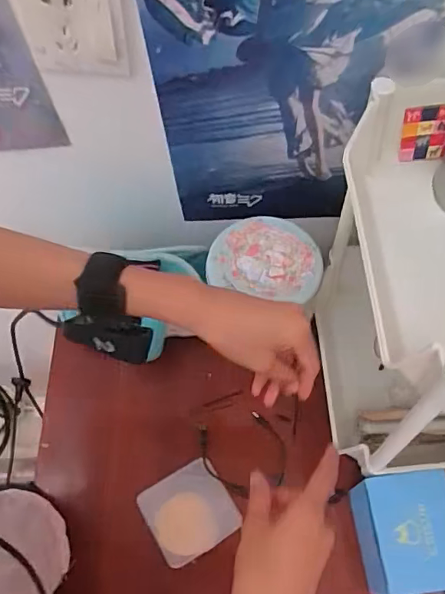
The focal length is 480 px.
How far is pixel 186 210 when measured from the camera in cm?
69.8

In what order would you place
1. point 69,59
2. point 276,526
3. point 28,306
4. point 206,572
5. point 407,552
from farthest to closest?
point 206,572 → point 69,59 → point 407,552 → point 28,306 → point 276,526

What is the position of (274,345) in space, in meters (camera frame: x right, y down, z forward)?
(0.043, 0.041, 0.386)

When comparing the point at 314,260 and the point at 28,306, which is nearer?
the point at 28,306

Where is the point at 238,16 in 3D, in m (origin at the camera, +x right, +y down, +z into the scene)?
(0.017, -0.242, 0.458)

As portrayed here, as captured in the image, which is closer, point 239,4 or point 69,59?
point 239,4

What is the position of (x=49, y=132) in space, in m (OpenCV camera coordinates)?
(-0.187, -0.176, 0.580)

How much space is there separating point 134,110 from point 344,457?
0.459 meters

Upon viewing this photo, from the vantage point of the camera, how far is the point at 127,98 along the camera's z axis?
0.535m

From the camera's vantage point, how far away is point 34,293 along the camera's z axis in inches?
14.83

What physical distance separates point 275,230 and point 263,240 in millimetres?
19

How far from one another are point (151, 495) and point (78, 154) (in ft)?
1.348

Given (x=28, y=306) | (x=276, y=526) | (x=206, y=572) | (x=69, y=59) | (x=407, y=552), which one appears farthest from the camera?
(x=206, y=572)

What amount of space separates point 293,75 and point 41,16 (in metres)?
0.229

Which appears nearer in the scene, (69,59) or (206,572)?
(69,59)

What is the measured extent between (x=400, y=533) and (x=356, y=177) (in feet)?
1.190

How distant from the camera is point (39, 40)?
0.483 meters

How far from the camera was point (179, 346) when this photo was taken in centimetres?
65.7

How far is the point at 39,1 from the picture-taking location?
0.453 metres

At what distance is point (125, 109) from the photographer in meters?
0.548

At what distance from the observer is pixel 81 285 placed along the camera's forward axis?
0.369 metres

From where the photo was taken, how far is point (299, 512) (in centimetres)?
32.3

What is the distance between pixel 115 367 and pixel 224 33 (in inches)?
16.16
